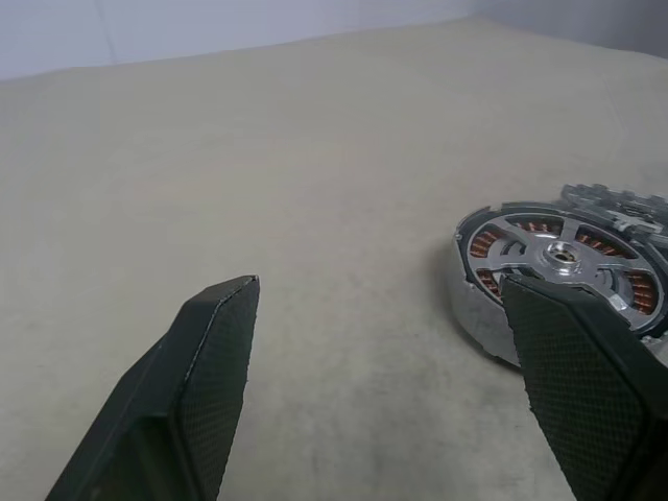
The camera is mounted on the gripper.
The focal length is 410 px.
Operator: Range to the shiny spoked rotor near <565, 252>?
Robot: 184 mm
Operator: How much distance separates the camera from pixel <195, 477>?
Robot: 63 mm
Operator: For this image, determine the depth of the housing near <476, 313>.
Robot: 163 mm
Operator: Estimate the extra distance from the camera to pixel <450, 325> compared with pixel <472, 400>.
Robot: 28 mm
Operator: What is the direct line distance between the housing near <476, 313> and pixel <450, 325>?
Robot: 21 mm
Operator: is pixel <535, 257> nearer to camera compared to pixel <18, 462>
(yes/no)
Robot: No
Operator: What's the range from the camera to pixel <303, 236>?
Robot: 228 mm
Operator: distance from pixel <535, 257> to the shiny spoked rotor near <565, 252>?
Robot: 15 mm
